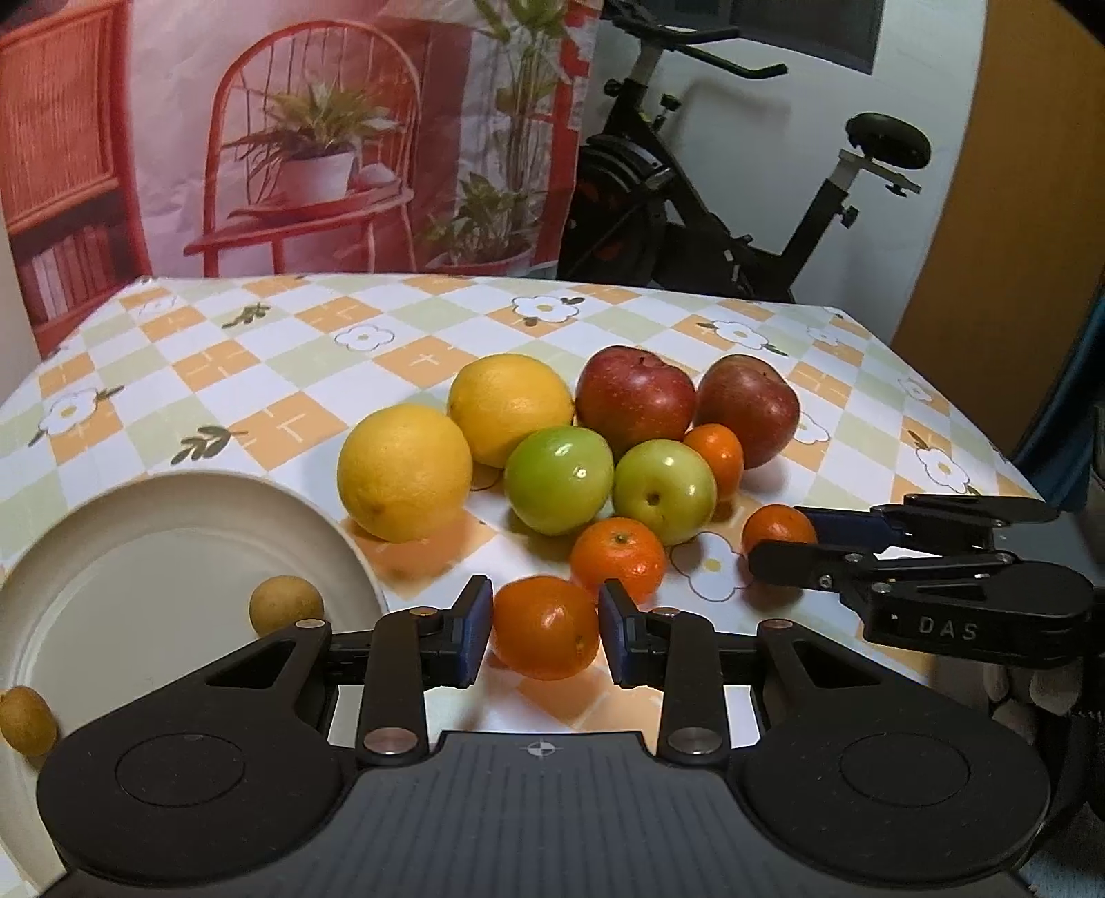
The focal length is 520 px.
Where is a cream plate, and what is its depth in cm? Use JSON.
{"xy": [173, 539], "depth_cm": 18.8}
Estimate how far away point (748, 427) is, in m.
0.257
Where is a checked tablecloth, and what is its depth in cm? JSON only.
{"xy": [275, 414], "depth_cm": 27.8}
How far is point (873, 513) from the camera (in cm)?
20.5
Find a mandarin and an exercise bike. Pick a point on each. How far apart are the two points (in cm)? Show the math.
Mandarin: pixel (545, 627), depth ≈ 13.9 cm
Exercise bike: pixel (688, 205), depth ≈ 115.0 cm
Difference across the image ≈ 79.5 cm
Depth difference = 115.0 - 13.9 = 101.1 cm
Straight-line distance = sqrt(difference across the image^2 + depth difference^2) = sqrt(79.5^2 + 101.1^2) = 128.6 cm
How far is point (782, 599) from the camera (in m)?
0.220
